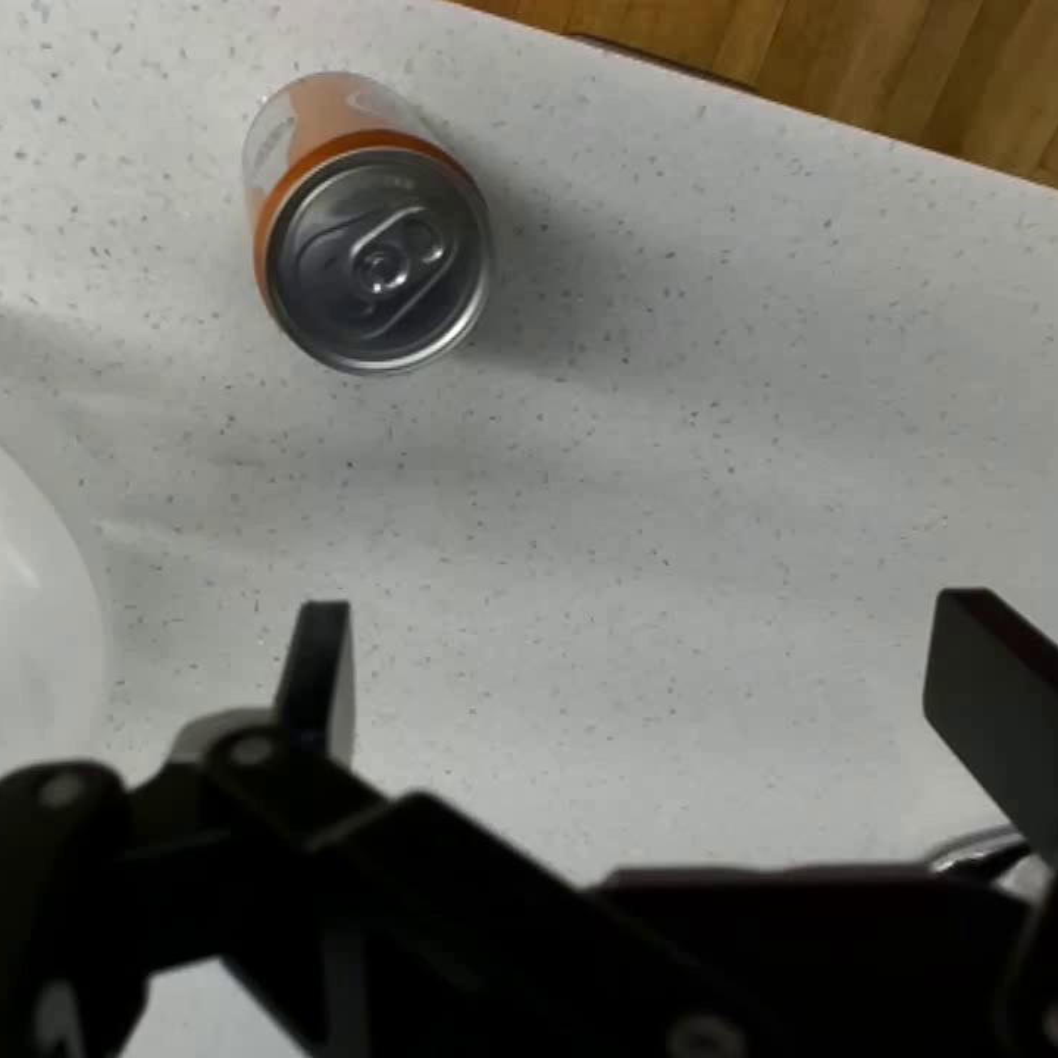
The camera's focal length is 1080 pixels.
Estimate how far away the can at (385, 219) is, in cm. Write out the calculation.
Actual span ≈ 5.2 cm
Edges: (251, 234), (485, 208)
Apparent span = sqrt((485 - 251)^2 + (234 - 208)^2) = 235 px
Distance from the camera = focal length * actual span / apparent span = 1080 * 5.2 / 235 = 23.9 cm
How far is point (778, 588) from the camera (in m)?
0.443
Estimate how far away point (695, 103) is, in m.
0.337
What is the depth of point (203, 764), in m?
0.114
